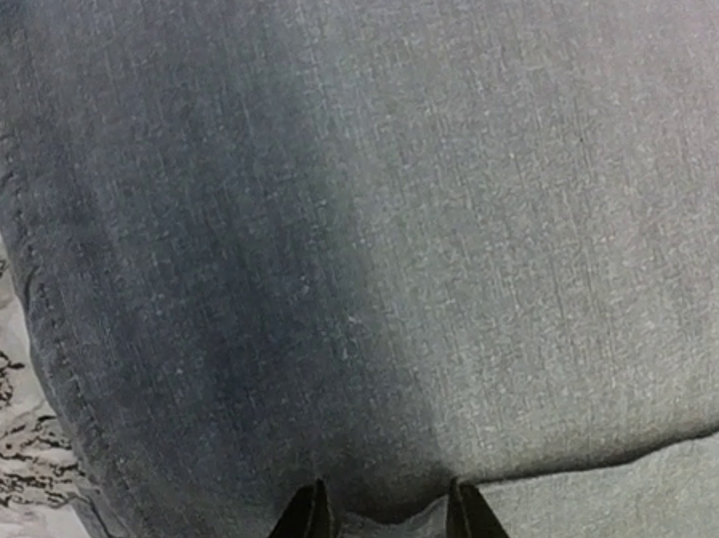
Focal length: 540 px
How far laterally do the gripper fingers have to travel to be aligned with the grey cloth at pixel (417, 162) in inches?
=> 0.2 in to the right
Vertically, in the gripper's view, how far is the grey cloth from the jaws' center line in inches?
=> 2.3 in up
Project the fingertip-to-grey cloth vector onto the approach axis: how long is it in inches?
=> 1.2 in
